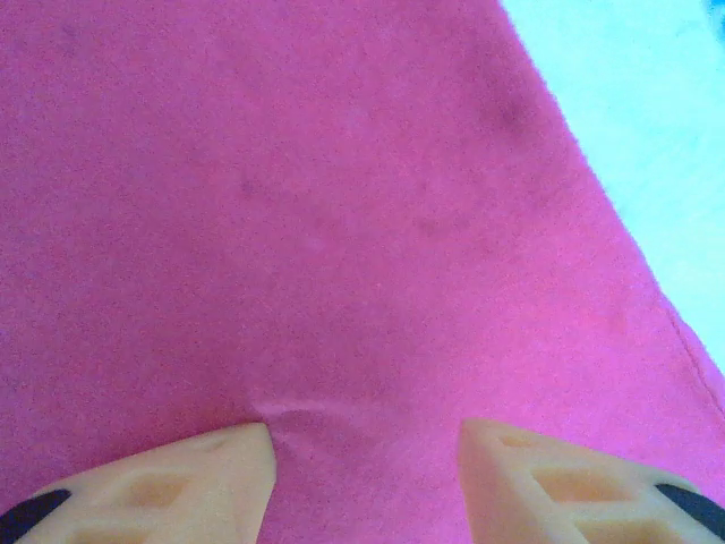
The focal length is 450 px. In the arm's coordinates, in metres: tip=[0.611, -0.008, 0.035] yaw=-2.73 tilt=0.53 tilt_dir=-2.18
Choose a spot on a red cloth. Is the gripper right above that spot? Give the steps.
Red cloth: pixel (323, 220)
Spot straight below the gripper: (340, 421)
Error right in the picture ≈ -0.002 m
Error up in the picture ≈ 0.046 m
Picture right, in the arm's axes = (cos(yaw), sin(yaw)) = (cos(-2.73), sin(-2.73)) = (-0.916, -0.400)
Picture up, in the arm's axes = (-sin(yaw), cos(yaw)) = (0.400, -0.916)
Move = error right · picture right + error up · picture up = -0.002 · (-0.916, -0.400) + 0.046 · (0.400, -0.916) = (0.020, -0.041) m
Goal = tip + move = (0.611, -0.008) + (0.020, -0.041) = (0.631, -0.049) m
Length of the move = √(0.020² + (-0.041)²) = 0.046 m
Lined up (within 0.02 m)? 0.046 ≥ 0.02, so no
